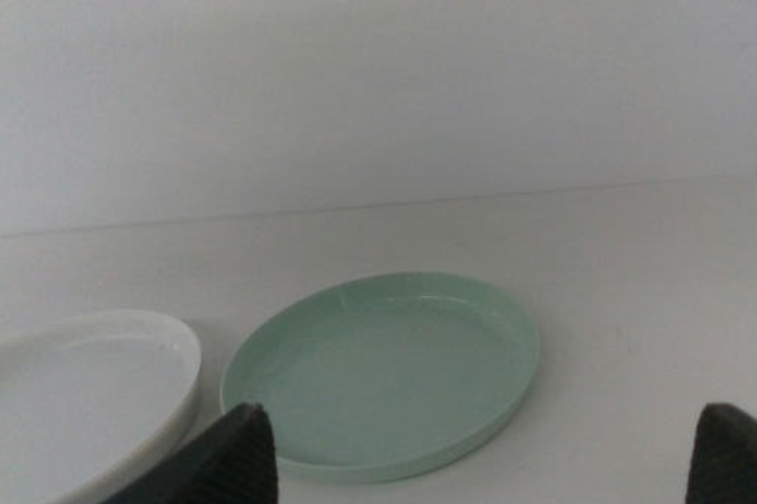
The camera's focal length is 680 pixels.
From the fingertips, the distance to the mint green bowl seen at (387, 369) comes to 294 millimeters.
